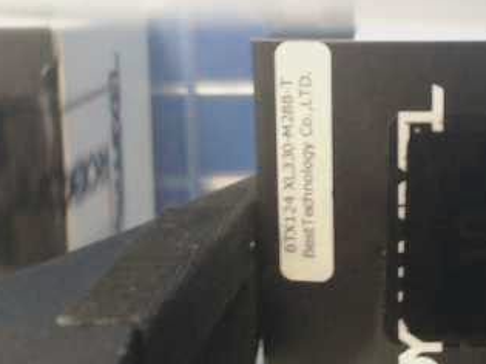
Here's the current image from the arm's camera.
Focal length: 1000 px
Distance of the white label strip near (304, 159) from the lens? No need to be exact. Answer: Approximately 5in
